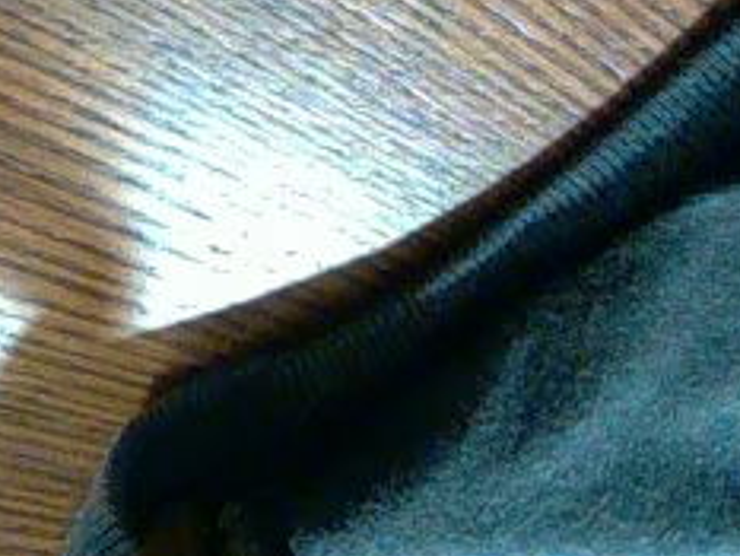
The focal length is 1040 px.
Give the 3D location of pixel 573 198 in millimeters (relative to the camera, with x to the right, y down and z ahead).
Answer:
(21, -9, 114)

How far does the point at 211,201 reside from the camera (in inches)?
3.68

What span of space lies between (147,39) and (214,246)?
2.3 cm

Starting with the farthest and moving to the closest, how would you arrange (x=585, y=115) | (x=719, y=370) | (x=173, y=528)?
(x=719, y=370)
(x=585, y=115)
(x=173, y=528)

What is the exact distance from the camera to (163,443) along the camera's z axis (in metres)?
0.107

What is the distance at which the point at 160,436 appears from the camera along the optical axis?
0.349 feet

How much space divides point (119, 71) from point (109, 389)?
1.41 inches

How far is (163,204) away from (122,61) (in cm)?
1.5

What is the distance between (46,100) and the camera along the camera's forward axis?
8.0 centimetres

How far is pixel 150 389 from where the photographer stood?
0.346 ft

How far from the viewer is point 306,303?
10.8cm

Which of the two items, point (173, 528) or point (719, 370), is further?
point (719, 370)

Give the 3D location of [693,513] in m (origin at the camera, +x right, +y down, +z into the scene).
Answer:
(0.044, 0.032, 0.153)

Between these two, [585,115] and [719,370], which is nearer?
[585,115]

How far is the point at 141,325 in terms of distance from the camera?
3.91 inches

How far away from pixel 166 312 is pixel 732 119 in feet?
0.212

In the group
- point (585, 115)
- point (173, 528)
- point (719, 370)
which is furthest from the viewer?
point (719, 370)

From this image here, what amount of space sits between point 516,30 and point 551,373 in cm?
4.2

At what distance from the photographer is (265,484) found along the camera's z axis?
0.117 m

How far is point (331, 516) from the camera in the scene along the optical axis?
116 mm

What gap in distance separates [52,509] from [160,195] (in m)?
0.041

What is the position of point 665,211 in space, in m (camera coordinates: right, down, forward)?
(0.032, -0.008, 0.120)

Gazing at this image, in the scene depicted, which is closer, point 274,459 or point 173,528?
point 173,528
